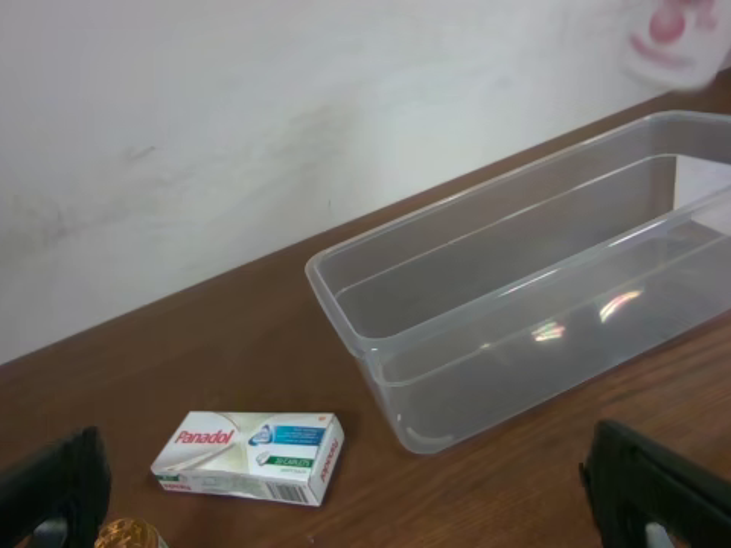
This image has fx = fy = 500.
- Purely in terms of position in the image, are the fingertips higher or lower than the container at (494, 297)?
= lower
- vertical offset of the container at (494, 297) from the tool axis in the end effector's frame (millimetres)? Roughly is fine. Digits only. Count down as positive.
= 51
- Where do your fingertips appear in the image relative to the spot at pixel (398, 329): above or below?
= below
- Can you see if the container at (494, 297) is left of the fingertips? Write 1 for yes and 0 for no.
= 0
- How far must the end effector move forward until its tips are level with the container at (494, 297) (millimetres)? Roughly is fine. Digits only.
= 154
